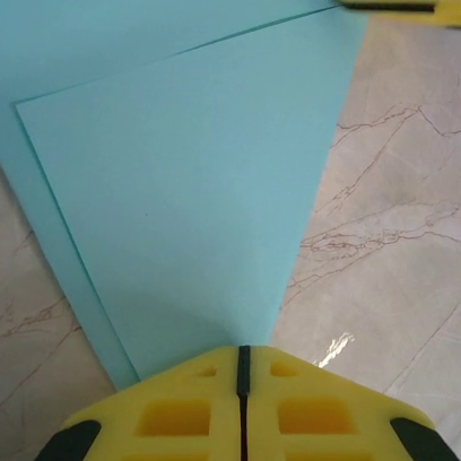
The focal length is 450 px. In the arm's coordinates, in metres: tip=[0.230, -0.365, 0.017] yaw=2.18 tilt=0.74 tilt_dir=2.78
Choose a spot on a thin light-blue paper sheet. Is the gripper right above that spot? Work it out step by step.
Thin light-blue paper sheet: at (43, 14)
Spot straight below the gripper: (234, 367)
Gap right in the picture ~ -0.037 m
Gap up in the picture ~ 0.066 m
Picture right, in the arm's axes = (cos(yaw), sin(yaw)) = (cos(2.18), sin(2.18)) = (-0.572, 0.820)
Picture up, in the arm's axes = (-sin(yaw), cos(yaw)) = (-0.820, -0.572)
Move = gap right * picture right + gap up * picture up = -0.037 * (-0.572, 0.820) + 0.066 * (-0.820, -0.572) = (-0.033, -0.068) m
Target = tip + move = (0.230, -0.365) + (-0.033, -0.068) = (0.197, -0.433) m
Length of the move = sqrt((-0.033)**2 + (-0.068)**2) = 0.076 m
Lined up (within 0.02 m)? 0.076 >= 0.02, so no
